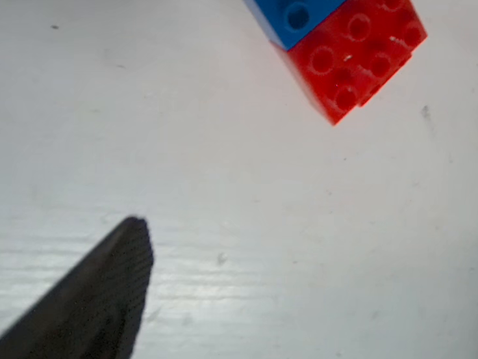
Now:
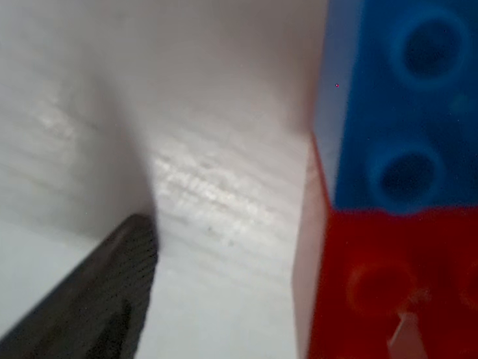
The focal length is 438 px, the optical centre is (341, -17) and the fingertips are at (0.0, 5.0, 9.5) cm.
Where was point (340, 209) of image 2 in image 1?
[288, 47]
